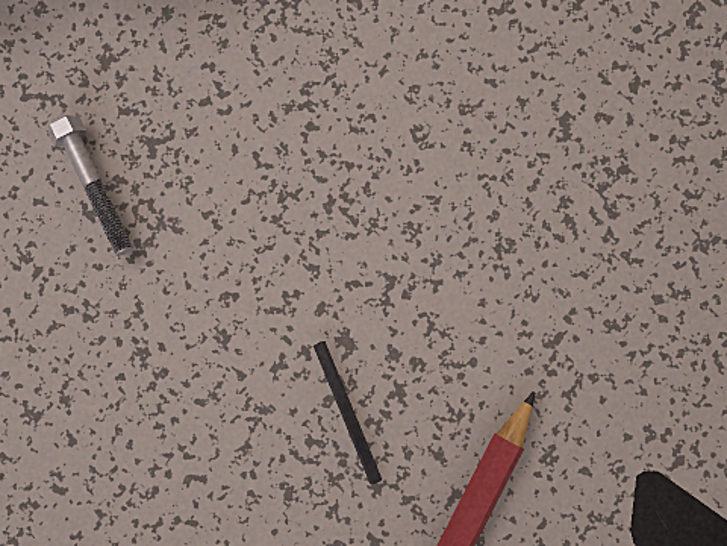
Operator: What's the camera depth reading for the bolt near x=90, y=179 in centimeters?
Robot: 22.3cm
Operator: Along the viewing direction, how far away is the spot at pixel x=479, y=61 in centimeters?
Robot: 23.5cm
Operator: Can you estimate how far the bolt near x=90, y=179 is from the spot at pixel x=144, y=25 in centimeters?
Robot: 5.3cm
Operator: Let me know the depth of the spot at pixel x=144, y=25. I need it in centimeters.
Robot: 23.4cm
Operator: i need the depth for the spot at pixel x=126, y=35
I need it in centimeters.
Robot: 23.4cm
Operator: Find the distance between the spot at pixel x=709, y=478 and the camera. I need it in centimeters.
Robot: 22.7cm
Operator: How far is the spot at pixel x=40, y=102 from me, looking through this camera in centimeters?
Robot: 23.2cm
